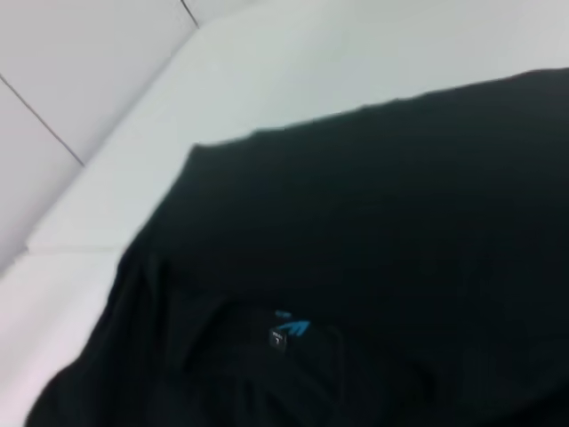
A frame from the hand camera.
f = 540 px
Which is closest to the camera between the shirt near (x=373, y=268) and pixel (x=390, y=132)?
The shirt near (x=373, y=268), it seems.
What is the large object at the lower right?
It is a piece of black fabric that looks like a garment.
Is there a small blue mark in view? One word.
Yes
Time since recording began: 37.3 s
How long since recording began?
37.3 seconds
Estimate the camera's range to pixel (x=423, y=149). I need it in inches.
Maybe 19.3 inches.
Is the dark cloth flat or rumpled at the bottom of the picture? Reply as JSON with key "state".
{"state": "rumpled"}
